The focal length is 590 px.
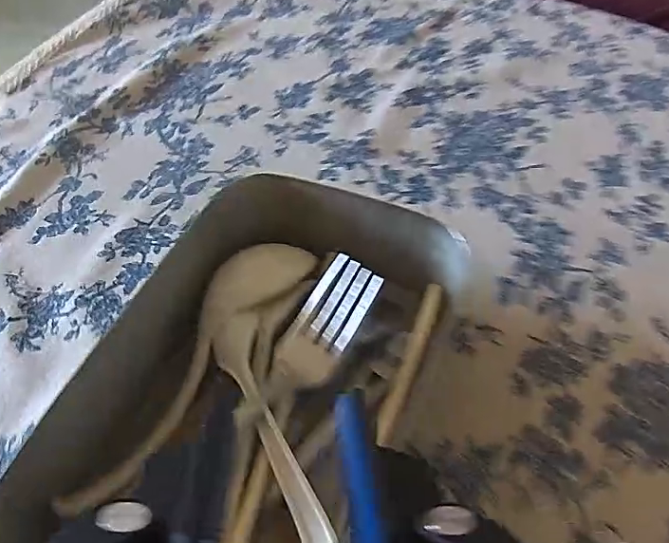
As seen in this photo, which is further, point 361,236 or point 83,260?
point 83,260

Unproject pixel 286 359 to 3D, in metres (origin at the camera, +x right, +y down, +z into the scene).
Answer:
(-0.020, 0.037, 0.246)

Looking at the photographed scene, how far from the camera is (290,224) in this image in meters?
0.298

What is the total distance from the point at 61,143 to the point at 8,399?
20.8 centimetres

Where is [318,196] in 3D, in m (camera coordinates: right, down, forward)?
(-0.008, -0.036, 0.282)

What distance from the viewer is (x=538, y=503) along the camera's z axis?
22.7cm

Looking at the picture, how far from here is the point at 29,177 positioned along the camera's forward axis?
0.368 metres

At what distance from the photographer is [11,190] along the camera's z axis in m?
0.359

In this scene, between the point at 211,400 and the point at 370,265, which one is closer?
the point at 211,400

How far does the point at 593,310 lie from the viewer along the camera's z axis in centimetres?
29.3

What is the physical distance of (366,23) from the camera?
0.509 meters

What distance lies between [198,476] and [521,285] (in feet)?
0.823

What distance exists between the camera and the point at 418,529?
0.081 metres

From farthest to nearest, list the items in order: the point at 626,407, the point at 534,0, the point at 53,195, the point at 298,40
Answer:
the point at 534,0 > the point at 298,40 > the point at 53,195 > the point at 626,407

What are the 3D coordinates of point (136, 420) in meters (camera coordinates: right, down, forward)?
(-0.090, 0.069, 0.251)

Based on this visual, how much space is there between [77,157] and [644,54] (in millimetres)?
514

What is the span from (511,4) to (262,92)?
0.299m

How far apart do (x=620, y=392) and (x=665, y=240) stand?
120 mm

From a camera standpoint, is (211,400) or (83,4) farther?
(83,4)

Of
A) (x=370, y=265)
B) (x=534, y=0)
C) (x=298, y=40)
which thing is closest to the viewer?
(x=370, y=265)

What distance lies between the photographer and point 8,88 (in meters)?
0.464

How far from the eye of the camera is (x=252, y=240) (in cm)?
29.9

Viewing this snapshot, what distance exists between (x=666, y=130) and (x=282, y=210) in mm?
321
